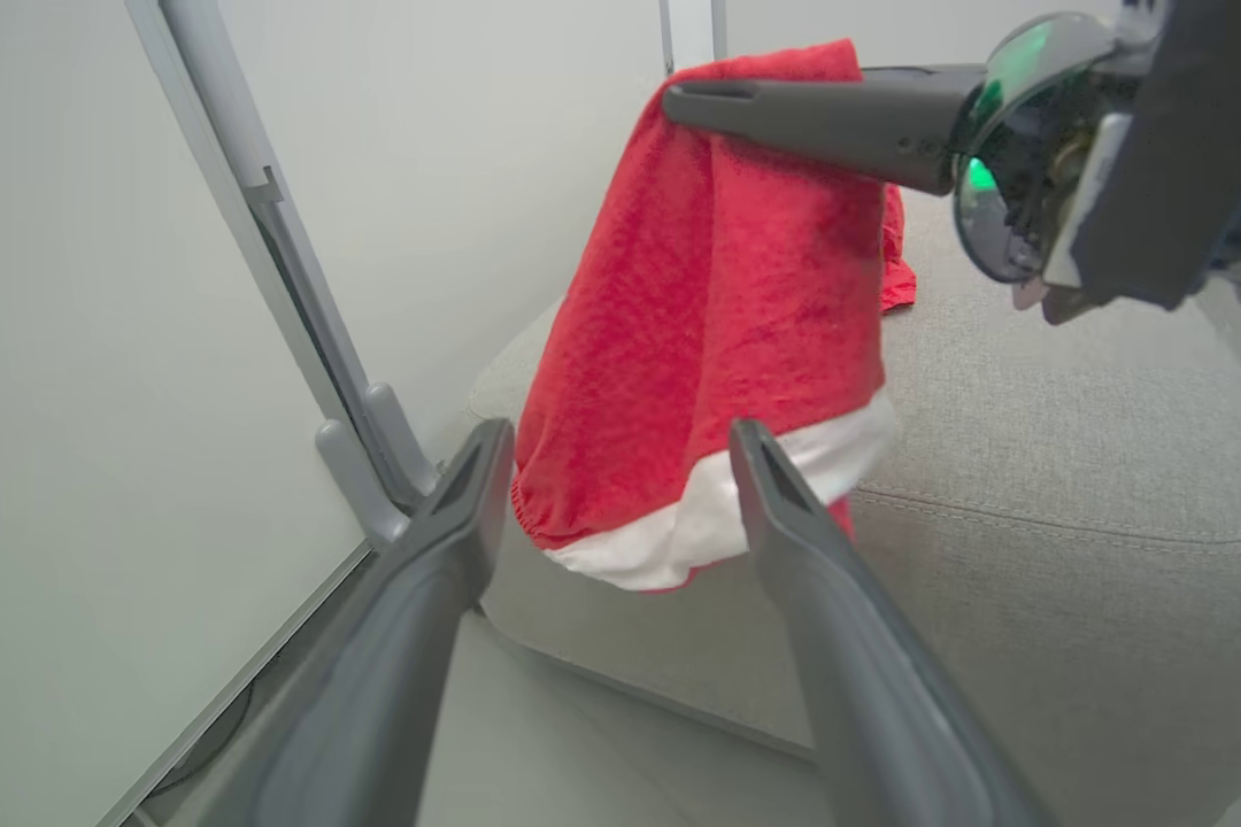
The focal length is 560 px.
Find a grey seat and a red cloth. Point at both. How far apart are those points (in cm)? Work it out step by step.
Grey seat: at (1094, 543), depth: about 25.8 cm
Red cloth: at (716, 317), depth: about 16.5 cm
Gap across the image: about 21.3 cm
Depth gap = 25.8 - 16.5 = 9.3 cm
Total distance = sqrt(gap across the image^2 + depth gap^2) = sqrt(21.3^2 + 9.3^2) = 23.2 cm
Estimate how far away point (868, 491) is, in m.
0.30
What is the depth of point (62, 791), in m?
0.42
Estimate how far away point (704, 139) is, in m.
0.17
